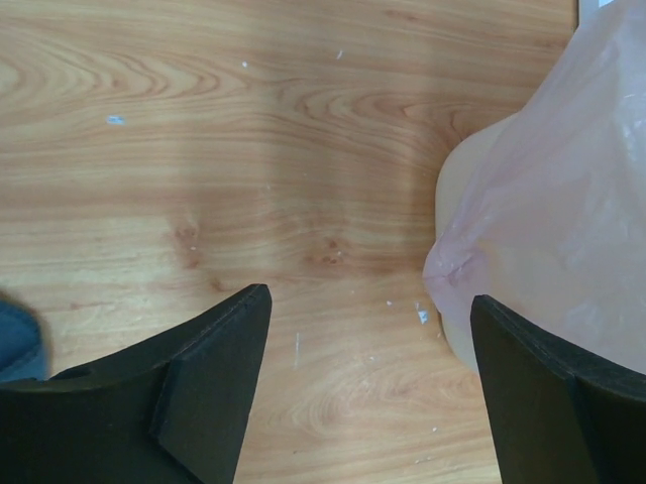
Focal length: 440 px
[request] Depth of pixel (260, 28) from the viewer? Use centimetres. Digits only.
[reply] 28.4
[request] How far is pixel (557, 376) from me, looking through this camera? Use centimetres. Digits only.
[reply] 7.7
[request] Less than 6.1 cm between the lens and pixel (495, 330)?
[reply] nope
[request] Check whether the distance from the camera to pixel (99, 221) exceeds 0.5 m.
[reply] nope
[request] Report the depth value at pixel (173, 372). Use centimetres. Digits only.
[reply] 8.4
